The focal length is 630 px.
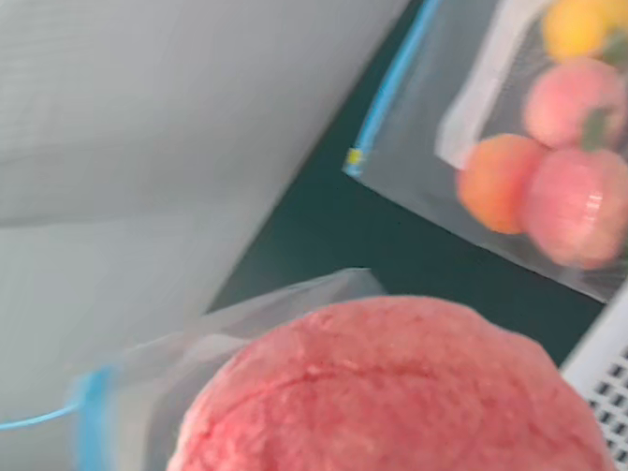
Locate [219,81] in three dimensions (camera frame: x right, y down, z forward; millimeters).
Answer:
(-92, -147, 668)

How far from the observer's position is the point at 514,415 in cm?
8.1

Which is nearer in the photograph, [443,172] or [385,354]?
[385,354]

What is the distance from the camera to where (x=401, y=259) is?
1.839 ft

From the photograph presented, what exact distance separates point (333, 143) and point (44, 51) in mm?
291

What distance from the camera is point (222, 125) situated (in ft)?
2.250

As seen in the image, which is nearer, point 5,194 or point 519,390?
point 519,390

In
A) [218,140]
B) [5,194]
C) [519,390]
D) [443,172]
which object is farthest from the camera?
[218,140]

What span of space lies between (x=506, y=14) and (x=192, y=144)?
1.130 feet

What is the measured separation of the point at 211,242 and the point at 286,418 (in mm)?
657

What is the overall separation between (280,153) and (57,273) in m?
0.260

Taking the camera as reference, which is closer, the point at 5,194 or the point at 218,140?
the point at 5,194

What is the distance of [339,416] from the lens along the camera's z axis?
0.263 feet

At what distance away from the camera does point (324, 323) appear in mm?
91

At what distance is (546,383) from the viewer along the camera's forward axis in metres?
0.085

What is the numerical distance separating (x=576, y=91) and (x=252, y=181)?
394mm

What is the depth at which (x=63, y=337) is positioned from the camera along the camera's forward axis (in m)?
0.702

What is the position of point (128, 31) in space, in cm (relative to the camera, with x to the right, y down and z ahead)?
(-16.8, -17.7, 61.6)

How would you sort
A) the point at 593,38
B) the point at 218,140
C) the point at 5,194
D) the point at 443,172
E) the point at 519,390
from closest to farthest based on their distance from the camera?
the point at 519,390 < the point at 593,38 < the point at 443,172 < the point at 5,194 < the point at 218,140

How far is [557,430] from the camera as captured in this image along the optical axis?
8.1 cm

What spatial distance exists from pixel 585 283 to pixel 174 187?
1.446 ft

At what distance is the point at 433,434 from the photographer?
78mm

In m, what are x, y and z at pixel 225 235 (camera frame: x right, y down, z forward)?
(-0.095, 0.000, 0.732)
